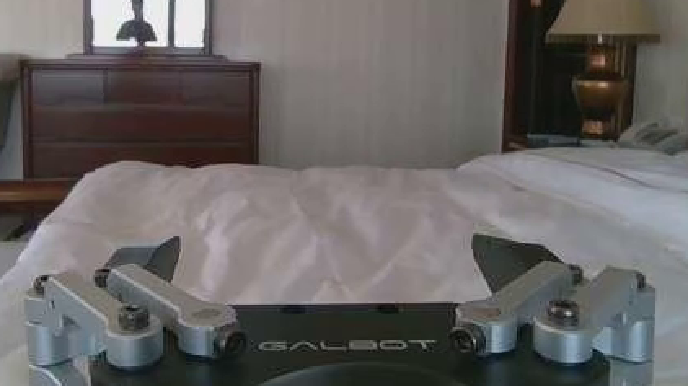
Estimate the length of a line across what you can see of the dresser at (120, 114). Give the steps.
Physical size ≈ 112.6 cm
Edges: (24, 117), (257, 112)
Size in pixels = √((257 − 24)² + (117 − 112)²) = 233 px
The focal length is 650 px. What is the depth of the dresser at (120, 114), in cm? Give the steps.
Distance from the camera = focal length × physical size / size in pixels = 650 × 112.6 / 233 = 314.1 cm
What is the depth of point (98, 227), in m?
1.128
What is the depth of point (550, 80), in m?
3.803
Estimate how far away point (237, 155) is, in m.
3.260
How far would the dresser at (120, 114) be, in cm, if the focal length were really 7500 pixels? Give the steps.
Distance from the camera = focal length × physical size / size in pixels = 7500 × 112.6 / 233 = 3624.5 cm
